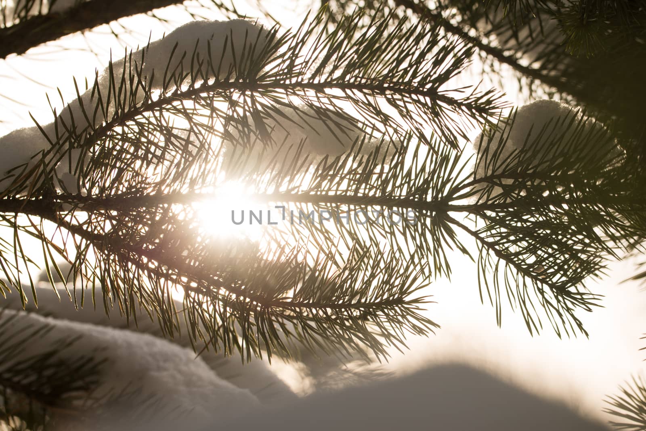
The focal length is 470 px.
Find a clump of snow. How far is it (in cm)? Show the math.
Position in the image: (539, 129)
Endpoints: (475, 148), (600, 123)
Span in pixels = √((600 − 475)² + (148 − 123)²) = 127 px
Real span ≈ 10.0 cm
Distance = focal length × real span ÷ span in pixels = 470 × 10.0 ÷ 127 = 37.0 cm
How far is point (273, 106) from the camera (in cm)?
25.8
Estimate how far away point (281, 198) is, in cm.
26.0
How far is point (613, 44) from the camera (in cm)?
35.2
